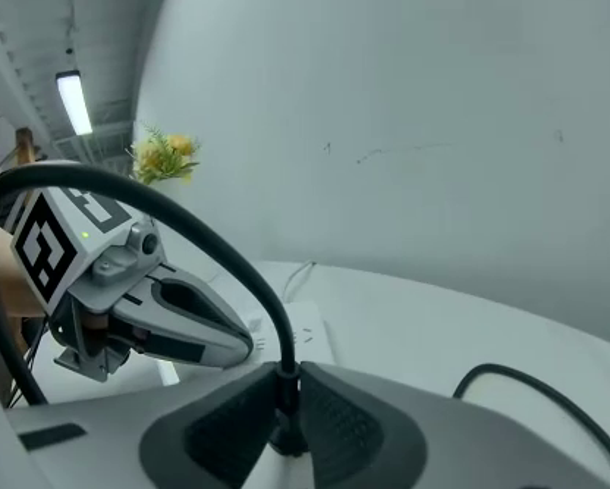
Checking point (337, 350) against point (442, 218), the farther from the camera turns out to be point (442, 218).
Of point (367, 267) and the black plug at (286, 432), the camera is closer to the black plug at (286, 432).
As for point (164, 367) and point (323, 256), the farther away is point (323, 256).
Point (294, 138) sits 42.8 cm from the camera.
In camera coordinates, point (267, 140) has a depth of 48.8 cm.
